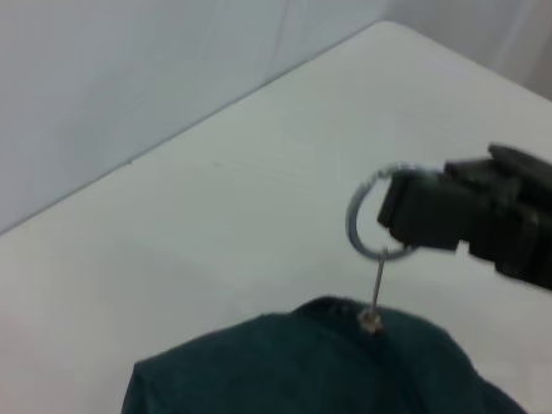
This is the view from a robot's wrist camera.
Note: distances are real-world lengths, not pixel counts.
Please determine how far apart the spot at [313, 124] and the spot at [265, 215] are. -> 12.3 cm
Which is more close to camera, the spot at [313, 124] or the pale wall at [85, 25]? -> The pale wall at [85, 25]
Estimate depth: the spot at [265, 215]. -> 54.3 cm
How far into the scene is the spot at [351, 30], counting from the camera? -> 73.8 cm
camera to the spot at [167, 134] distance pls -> 56.7 cm
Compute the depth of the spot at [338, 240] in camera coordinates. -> 54.4 cm
